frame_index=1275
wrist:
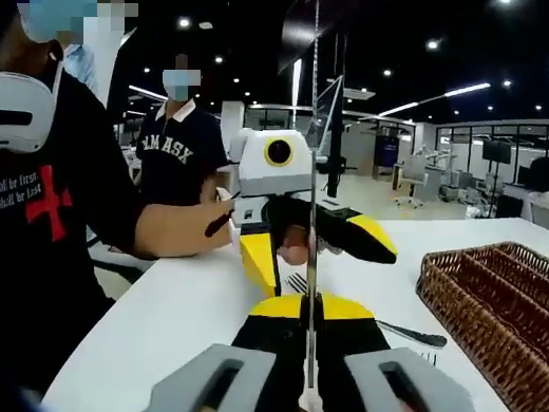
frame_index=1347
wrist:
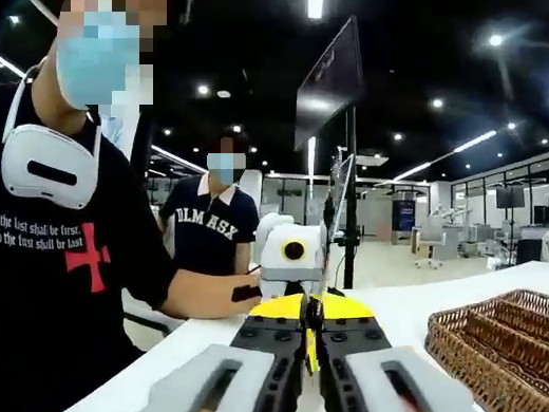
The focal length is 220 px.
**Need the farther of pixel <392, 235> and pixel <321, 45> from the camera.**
Comparing how far pixel <392, 235> and pixel <321, 45> are from the camera, the farther is pixel <392, 235>.

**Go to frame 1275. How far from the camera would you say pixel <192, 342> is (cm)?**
The estimated depth of pixel <192, 342> from the camera is 17.7 cm.

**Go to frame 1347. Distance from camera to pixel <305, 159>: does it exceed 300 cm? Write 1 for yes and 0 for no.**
1

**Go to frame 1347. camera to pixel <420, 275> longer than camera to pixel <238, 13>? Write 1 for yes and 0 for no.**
1

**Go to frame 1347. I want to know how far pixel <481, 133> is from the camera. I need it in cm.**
The picture puts pixel <481, 133> at a depth of 287.8 cm.

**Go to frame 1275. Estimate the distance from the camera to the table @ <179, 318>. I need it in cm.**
The picture puts the table @ <179, 318> at a depth of 20.8 cm.

